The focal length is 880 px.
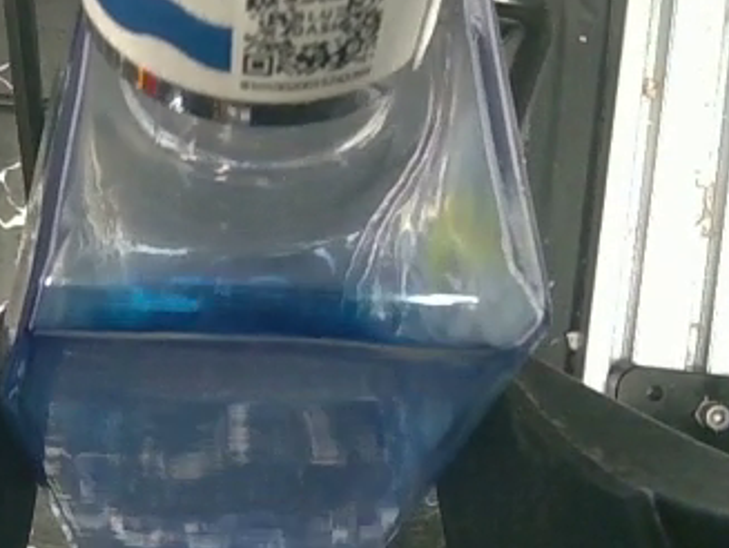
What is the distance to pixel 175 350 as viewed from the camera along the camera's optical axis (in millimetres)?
88

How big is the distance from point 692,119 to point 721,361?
96 millimetres

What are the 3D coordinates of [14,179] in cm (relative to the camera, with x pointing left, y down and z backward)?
(13.7, -3.7, -32.6)

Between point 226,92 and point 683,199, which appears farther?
point 683,199

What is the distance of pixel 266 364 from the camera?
91 mm

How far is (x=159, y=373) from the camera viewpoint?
0.092 metres

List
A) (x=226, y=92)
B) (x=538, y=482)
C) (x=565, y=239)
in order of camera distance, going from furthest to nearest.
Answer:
(x=565, y=239)
(x=538, y=482)
(x=226, y=92)

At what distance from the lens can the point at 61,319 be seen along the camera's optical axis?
0.085 meters

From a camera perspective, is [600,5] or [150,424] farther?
[600,5]

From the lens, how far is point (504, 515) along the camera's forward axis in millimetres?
109

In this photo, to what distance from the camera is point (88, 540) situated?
0.444 ft

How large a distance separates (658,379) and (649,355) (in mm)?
10

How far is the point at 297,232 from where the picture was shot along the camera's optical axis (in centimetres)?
8.8

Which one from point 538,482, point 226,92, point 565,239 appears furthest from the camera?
point 565,239

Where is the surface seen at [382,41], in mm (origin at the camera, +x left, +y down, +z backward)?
(-1, -20, -76)

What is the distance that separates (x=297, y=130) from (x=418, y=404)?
0.113 ft

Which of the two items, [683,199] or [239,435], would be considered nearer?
[239,435]

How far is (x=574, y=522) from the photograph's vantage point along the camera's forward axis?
8.6cm

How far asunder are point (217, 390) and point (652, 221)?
0.976 ft

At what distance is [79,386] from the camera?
0.305ft

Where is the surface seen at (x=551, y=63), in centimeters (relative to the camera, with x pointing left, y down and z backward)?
(-7.5, -8.5, -35.9)

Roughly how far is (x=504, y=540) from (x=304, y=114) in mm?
59
